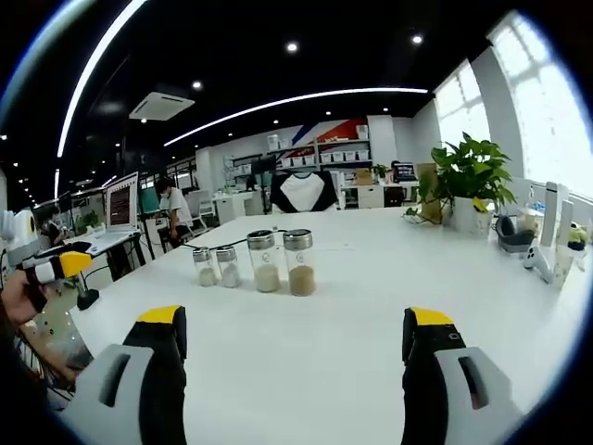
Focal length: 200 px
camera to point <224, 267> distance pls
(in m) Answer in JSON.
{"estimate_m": 0.40}
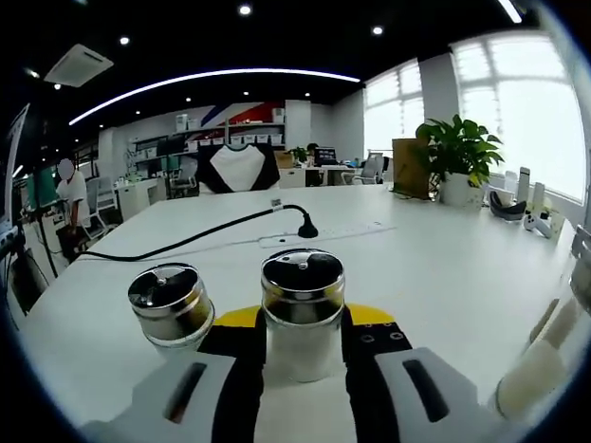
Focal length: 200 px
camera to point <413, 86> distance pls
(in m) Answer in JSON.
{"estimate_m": 2.20}
